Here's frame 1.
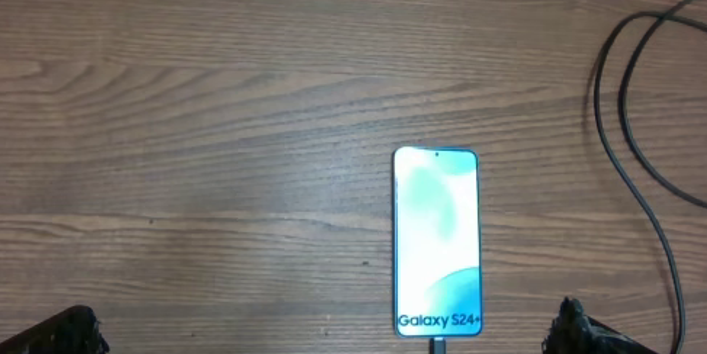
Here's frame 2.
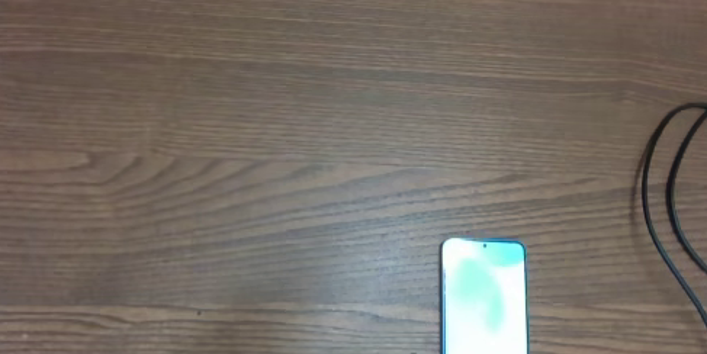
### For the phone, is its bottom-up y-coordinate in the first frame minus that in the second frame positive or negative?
positive

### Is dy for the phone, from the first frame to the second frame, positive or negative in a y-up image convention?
negative

